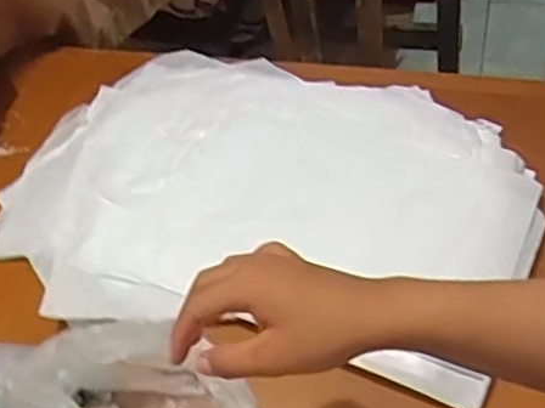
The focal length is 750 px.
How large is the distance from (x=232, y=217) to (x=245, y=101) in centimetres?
15.8

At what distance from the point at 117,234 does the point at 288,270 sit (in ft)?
1.127

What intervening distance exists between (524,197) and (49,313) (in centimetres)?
44.6

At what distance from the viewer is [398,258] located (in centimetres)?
68.0

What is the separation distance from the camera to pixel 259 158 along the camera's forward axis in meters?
0.773

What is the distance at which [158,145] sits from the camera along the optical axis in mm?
812

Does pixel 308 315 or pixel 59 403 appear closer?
pixel 308 315

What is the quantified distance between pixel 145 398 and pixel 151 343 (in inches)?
2.03

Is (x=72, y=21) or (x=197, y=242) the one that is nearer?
(x=197, y=242)

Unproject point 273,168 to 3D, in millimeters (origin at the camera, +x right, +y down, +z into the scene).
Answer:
(1, -37, 757)

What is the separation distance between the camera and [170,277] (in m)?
0.700

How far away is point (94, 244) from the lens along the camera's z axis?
739mm

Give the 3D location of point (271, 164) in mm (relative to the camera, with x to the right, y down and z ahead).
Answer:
(0, -40, 761)

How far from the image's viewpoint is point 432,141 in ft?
2.460

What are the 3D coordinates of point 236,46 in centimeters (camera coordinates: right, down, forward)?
(-9.5, -42.6, 201.7)

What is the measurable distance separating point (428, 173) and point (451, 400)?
22.2 cm

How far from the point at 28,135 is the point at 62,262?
236 mm

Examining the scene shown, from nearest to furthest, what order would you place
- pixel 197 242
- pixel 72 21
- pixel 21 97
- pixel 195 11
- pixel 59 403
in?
pixel 59 403 → pixel 197 242 → pixel 21 97 → pixel 72 21 → pixel 195 11

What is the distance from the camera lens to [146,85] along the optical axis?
0.889 metres

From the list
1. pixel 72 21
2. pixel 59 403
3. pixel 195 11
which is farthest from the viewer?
pixel 195 11

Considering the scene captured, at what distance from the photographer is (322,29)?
181.4 cm

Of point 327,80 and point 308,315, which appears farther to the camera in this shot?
point 327,80

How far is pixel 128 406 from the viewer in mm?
638
